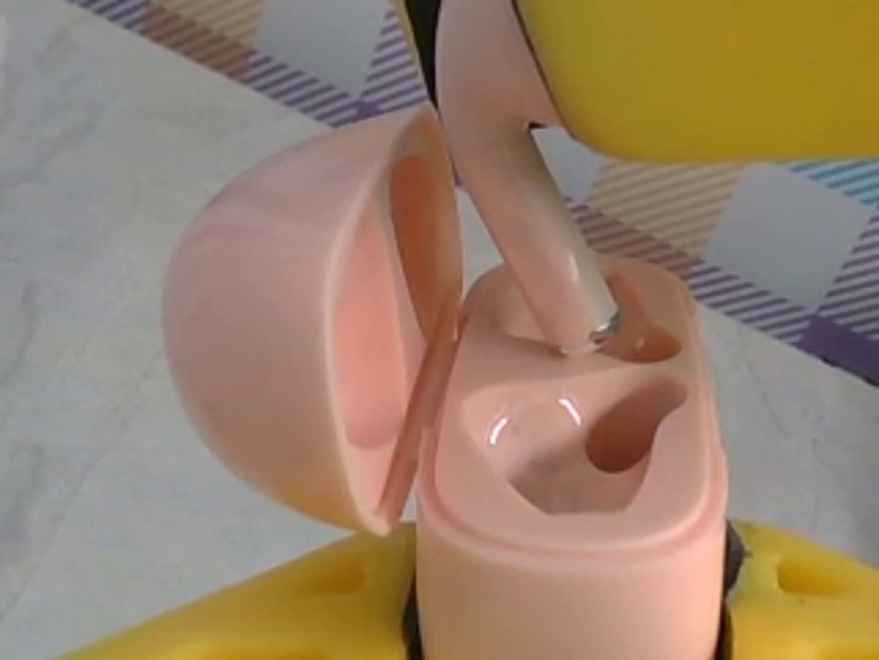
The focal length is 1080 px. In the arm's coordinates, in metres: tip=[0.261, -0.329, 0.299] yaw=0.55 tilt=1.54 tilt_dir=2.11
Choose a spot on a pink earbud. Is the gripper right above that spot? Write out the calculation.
Pink earbud: at (527, 173)
Where the gripper would land: (571, 588)
Offset right in the picture ≈ -0.015 m
Offset up in the picture ≈ 0.006 m
Picture right, in the arm's axes = (cos(yaw), sin(yaw)) = (cos(0.55), sin(0.55)) = (0.853, 0.523)
Picture up, in the arm's axes = (-sin(yaw), cos(yaw)) = (-0.523, 0.853)
Move = offset right * picture right + offset up * picture up = -0.015 * (0.853, 0.523) + 0.006 * (-0.523, 0.853) = (-0.016, -0.003) m
Target = tip + move = (0.261, -0.329) + (-0.016, -0.003) = (0.245, -0.332) m
Length of the move = sqrt((-0.016)^2 + (-0.003)^2) = 0.016 m
Lined up (within 0.02 m)? 0.016 < 0.02, so yes
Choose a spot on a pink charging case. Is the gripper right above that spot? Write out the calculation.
Pink charging case: at (557, 617)
Where the gripper would land: (571, 588)
Offset right in the picture ≈ -0.009 m
Offset up in the picture ≈ -0.022 m
Picture right, in the arm's axes = (cos(yaw), sin(yaw)) = (cos(0.55), sin(0.55)) = (0.853, 0.523)
Picture up, in the arm's axes = (-sin(yaw), cos(yaw)) = (-0.523, 0.853)
Move = offset right * picture right + offset up * picture up = -0.009 * (0.853, 0.523) + (-0.022) * (-0.523, 0.853) = (0.004, -0.023) m
Target = tip + move = (0.261, -0.329) + (0.004, -0.023) = (0.265, -0.352) m
Length of the move = sqrt(0.004^2 + (-0.023)^2) = 0.023 m
Lined up (within 0.02 m)? 0.023 >= 0.02, so no
